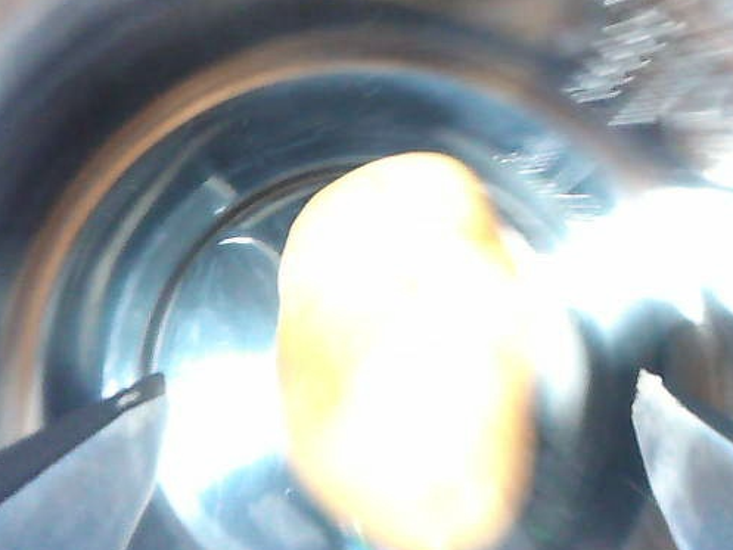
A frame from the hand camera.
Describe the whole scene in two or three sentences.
A rounded, yellow-orange object, likely a potato, is seen close up in front of a shiny, round metal container such as a pot or bowl. The tips of two gripper fingers show at the lower left and lower right. Strong glare washes out much of the view, and the background is blurry.
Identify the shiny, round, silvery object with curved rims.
It is a metal container, such as a pot or bowl.
I need the depth offset of the spot at [50, 198] relative to the spot at [28, 528], please. Measure in m.
0.097
Depth reading at the pot at pixel [84, 205]? Measure in m.
0.183
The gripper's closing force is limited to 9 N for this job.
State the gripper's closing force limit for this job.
The closing force limit is 9 N.
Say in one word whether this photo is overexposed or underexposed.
Overexposed
